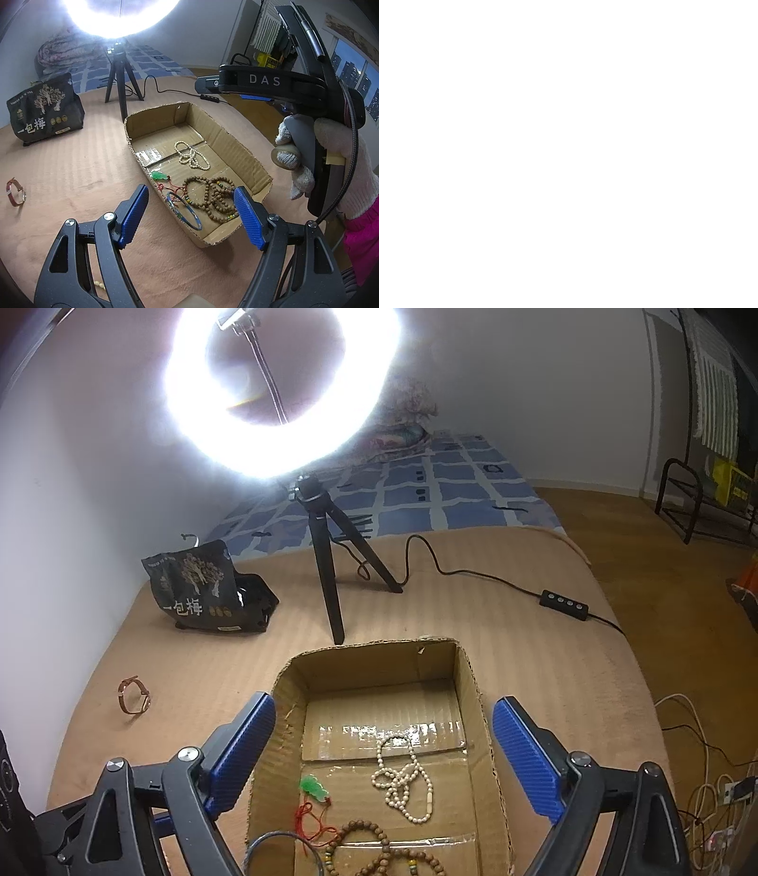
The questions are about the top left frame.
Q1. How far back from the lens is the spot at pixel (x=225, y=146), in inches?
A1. 11.9 in, roughly.

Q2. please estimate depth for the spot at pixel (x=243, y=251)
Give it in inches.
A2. Maybe 7.6 in.

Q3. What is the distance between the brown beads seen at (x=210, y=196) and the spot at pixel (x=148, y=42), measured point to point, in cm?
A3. I get 166.4 cm.

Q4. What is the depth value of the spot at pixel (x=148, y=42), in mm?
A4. About 1230 mm from the camera.

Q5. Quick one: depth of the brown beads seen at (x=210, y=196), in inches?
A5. The camera is 9.7 in from the brown beads seen at (x=210, y=196).

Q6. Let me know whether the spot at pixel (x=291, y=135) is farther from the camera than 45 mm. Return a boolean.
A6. True

